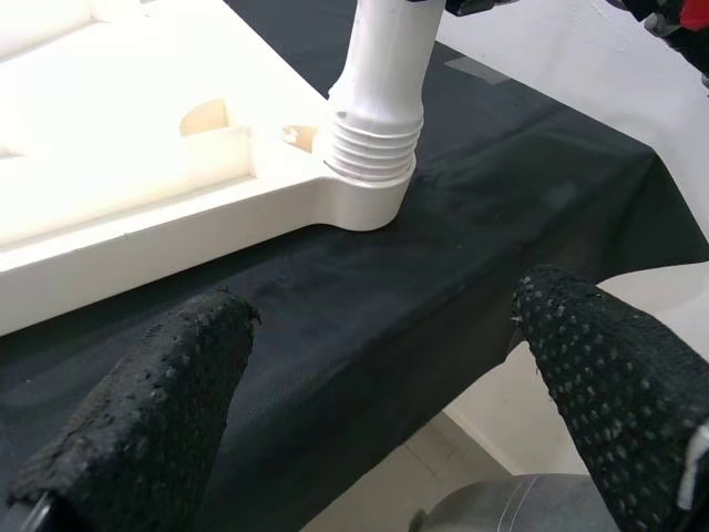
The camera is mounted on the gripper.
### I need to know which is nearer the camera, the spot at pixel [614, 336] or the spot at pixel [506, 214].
The spot at pixel [614, 336].

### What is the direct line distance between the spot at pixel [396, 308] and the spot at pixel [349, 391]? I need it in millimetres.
Around 52 mm.

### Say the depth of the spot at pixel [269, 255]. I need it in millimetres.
Around 259 mm.

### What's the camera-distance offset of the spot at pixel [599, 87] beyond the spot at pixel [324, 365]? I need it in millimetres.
Around 237 mm.

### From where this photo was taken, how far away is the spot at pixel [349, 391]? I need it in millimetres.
Around 237 mm.

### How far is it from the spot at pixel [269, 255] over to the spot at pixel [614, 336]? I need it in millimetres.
Around 210 mm.

